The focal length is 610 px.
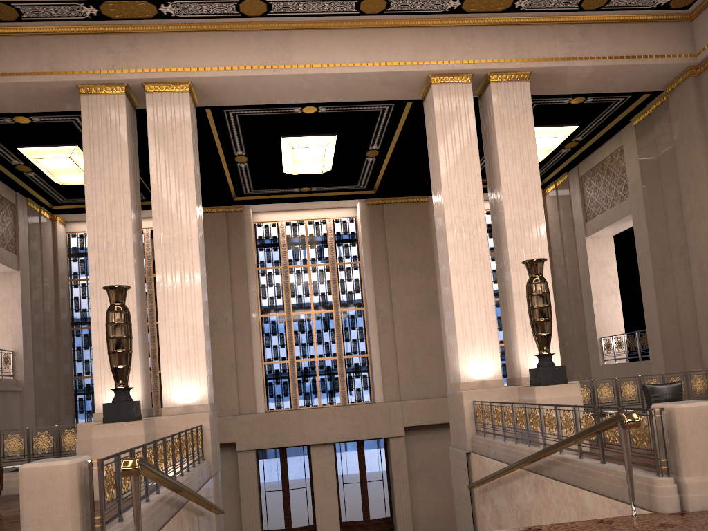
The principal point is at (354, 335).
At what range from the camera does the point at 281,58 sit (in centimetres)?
1001

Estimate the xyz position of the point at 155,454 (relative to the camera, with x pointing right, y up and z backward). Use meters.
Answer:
(-2.00, -1.20, -6.12)

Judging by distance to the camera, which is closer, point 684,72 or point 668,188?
point 684,72

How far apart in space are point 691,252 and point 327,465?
983 centimetres

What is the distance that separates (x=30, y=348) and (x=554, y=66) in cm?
1267

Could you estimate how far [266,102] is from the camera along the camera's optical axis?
35.8 ft

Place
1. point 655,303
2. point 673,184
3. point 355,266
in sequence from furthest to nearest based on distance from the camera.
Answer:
point 355,266, point 655,303, point 673,184

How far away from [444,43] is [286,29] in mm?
2668

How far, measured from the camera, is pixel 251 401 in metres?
16.2

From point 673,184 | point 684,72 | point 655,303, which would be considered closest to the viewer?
point 684,72

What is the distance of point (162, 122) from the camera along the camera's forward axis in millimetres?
9888

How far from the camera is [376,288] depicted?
16845mm

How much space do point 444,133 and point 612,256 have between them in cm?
738

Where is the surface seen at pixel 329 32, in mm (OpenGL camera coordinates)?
(-408, 5033, -10132)

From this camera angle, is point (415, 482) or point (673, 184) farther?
point (415, 482)

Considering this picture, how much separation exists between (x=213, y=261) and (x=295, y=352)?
3366mm

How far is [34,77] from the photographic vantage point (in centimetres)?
959

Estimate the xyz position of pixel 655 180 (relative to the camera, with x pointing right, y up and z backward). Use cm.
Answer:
(614, 316, -1239)

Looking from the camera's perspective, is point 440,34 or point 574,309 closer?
point 440,34

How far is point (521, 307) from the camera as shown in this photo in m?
10.2

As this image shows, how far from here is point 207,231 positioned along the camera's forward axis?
54.1 feet

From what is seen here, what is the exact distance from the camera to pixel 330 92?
10717 mm

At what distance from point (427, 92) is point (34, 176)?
9.10 m
